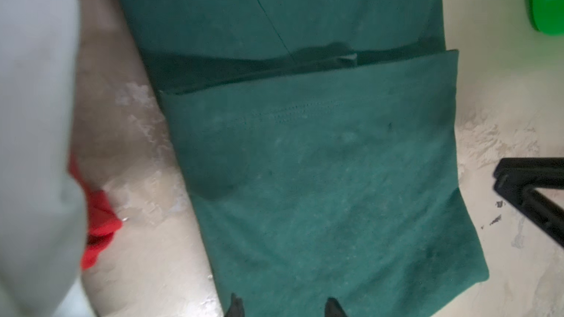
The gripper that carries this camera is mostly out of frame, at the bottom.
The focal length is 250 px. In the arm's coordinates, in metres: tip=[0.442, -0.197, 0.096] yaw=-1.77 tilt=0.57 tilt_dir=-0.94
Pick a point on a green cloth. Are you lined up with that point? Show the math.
Green cloth: at (301, 66)
Spot straight below the gripper: (241, 251)
Offset right in the picture ≈ 0.038 m
Offset up in the picture ≈ 0.107 m
Picture right, in the arm's axes = (cos(yaw), sin(yaw)) = (cos(-1.77), sin(-1.77)) = (-0.198, -0.980)
Picture up, in the arm's axes = (-sin(yaw), cos(yaw)) = (0.980, -0.198)
Move = offset right × picture right + offset up × picture up = 0.038 × (-0.198, -0.980) + 0.107 × (0.980, -0.198) = (0.097, -0.058) m
New position = tip + move = (0.442, -0.197) + (0.097, -0.058) = (0.539, -0.255) m
Length of the move = √(0.097² + (-0.058)²) = 0.113 m
Lined up (within 0.02 m)? 0.113 ≥ 0.02, so no
